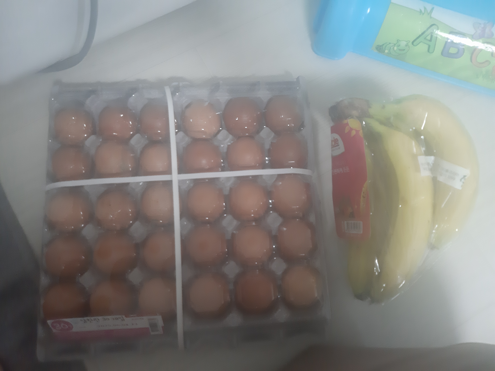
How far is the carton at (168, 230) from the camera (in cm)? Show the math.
Edge pixels: (44, 219), (320, 219)
Actual span: about 29.8 cm
Span in pixels = 320 - 44 = 276 px
Focal length: about 390 px
Distance from the camera = focal length * actual span / span in pixels = 390 * 29.8 / 276 = 42.1 cm
